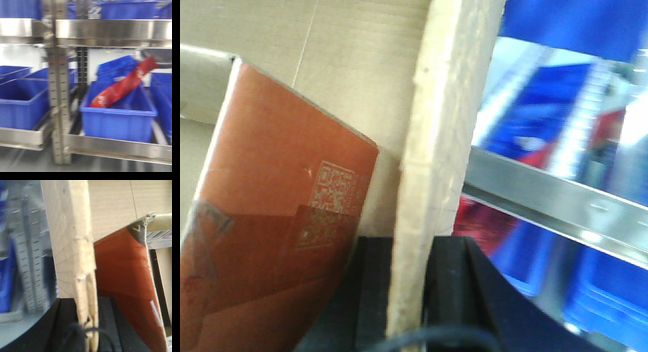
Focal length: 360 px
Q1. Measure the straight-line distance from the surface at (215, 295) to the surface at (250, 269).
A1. Between the surface at (215, 295) and the surface at (250, 269), the distance is 0.4 inches.

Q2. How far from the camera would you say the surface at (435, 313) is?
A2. The surface at (435, 313) lies at roughly 3.0 inches from the camera.

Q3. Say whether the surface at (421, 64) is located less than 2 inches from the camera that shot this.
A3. no

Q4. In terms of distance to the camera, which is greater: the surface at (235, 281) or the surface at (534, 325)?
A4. Of the pair the surface at (235, 281) and the surface at (534, 325), the one farther out is the surface at (235, 281).

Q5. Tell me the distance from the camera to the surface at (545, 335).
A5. The camera's distance to the surface at (545, 335) comes out to 2.6 inches.

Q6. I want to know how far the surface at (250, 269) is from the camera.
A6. The depth of the surface at (250, 269) is 3.7 inches.

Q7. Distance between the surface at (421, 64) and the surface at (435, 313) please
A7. Taking depth into account, the surface at (421, 64) and the surface at (435, 313) are 2.0 inches apart.

